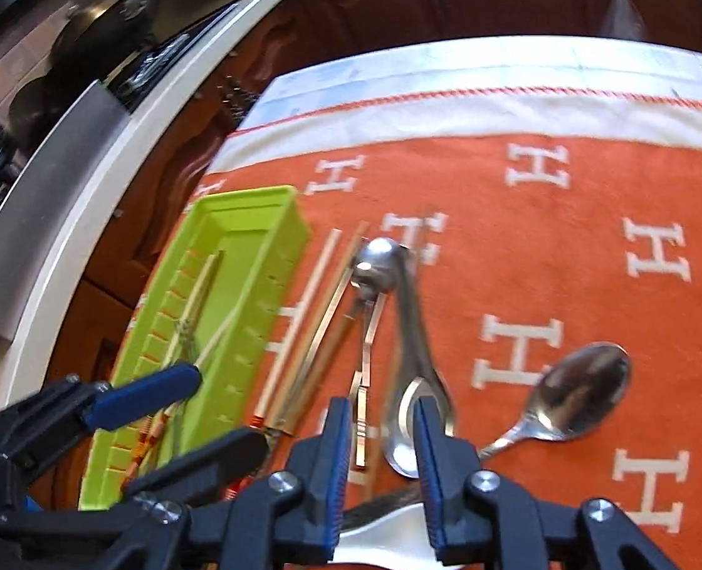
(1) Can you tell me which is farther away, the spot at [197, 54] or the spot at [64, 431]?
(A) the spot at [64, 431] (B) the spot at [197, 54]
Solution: B
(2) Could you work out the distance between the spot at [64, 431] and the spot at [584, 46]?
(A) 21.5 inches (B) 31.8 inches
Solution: A
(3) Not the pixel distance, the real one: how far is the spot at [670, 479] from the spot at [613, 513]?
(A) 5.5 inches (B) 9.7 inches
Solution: A
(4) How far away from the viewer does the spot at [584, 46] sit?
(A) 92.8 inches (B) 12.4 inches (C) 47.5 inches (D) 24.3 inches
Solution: B
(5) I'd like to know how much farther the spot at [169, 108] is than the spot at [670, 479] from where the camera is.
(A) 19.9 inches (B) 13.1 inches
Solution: B
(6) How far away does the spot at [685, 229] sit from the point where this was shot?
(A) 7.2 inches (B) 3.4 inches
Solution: A
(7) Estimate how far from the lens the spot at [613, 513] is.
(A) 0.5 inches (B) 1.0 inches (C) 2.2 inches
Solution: C
